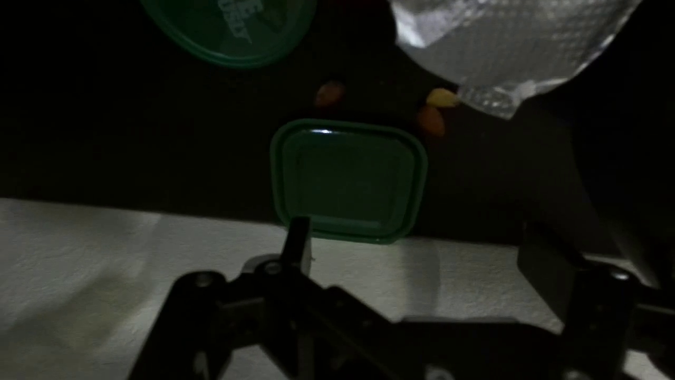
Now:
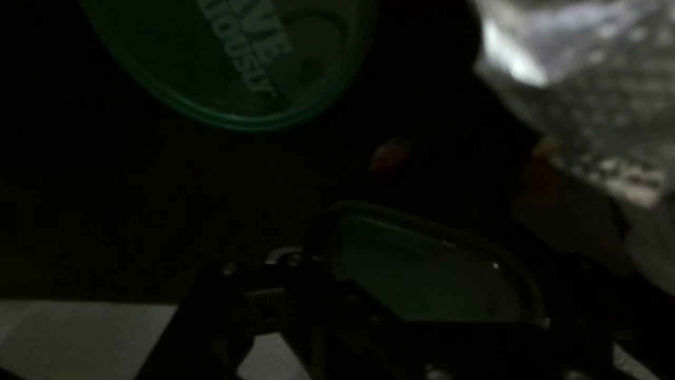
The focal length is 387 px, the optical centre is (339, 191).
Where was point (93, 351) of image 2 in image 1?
[97, 243]
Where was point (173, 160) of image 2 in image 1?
[175, 86]
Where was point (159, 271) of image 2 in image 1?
[155, 181]
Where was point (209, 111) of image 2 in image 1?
[204, 49]
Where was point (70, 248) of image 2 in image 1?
[87, 156]
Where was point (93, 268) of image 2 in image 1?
[102, 175]
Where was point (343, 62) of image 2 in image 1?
[296, 21]
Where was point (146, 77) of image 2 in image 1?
[162, 20]
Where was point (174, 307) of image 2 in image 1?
[164, 215]
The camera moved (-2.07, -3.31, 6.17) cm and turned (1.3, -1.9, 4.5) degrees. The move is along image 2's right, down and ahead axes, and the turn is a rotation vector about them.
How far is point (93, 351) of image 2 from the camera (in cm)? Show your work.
In image 1: (97, 243)
Lens distortion: small
Corrected for the turn = (97, 243) rotated by (-1.3, 1.9, -4.5) degrees = (119, 269)
Disparity in y = 269 - 351 = -82 px
Pixels from centre = 269 - 191 = 78 px
Depth = (focal length × move down - pixels from centre × move ahead) / disparity = (387 × (-3.31) - 78 × 6.17) / (-82) = (-1280.97 - 481.26) / (-82) = -1762.23 / (-82) = 21.5 cm
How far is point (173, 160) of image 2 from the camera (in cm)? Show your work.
In image 1: (175, 86)
Lens distortion: small
Corrected for the turn = (175, 86) rotated by (-1.3, 1.9, -4.5) degrees = (184, 109)
Disparity in y = 109 - 160 = -51 px
Pixels from centre = 109 - 191 = -82 px
Depth = (focal length × move down - pixels from centre × move ahead) / disparity = (387 × (-3.31) - (-82) × 6.17) / (-51) = (-1280.97 - (-505.94)) / (-51) = -775.03 / (-51) = 15.2 cm
